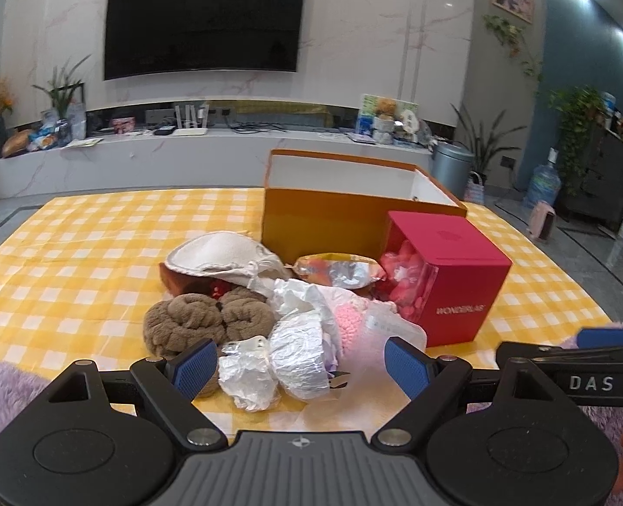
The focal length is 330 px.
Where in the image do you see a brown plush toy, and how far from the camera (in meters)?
(195, 322), 0.280 meters

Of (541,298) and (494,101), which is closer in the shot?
(541,298)

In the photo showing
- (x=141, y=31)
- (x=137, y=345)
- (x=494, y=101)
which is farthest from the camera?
(x=494, y=101)

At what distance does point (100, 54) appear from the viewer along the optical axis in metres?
1.440

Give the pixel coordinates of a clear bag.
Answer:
(359,322)

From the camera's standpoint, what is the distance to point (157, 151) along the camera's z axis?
1.640 meters

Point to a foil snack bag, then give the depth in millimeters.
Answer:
[337, 271], 401 millimeters

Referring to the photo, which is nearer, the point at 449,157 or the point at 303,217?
the point at 303,217

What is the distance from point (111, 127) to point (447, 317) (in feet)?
7.292

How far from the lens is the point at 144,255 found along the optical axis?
1.455ft

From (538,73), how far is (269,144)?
2.246 metres

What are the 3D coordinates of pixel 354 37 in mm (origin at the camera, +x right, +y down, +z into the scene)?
(275, -1335, 1675)

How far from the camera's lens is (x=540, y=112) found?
2017 mm

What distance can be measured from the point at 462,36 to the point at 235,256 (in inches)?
91.06

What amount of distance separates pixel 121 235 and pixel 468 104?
2.328 m

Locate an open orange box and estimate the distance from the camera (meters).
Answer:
(342, 205), 0.414 meters

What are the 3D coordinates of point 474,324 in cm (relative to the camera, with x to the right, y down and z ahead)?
(19.5, 8.3, 34.7)

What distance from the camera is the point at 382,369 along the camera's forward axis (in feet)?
0.864

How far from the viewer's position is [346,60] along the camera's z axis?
175.2 centimetres

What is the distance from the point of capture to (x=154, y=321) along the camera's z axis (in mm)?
279

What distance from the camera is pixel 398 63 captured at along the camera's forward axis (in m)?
1.790

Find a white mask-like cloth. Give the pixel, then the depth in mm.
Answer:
[221, 253], 372 mm
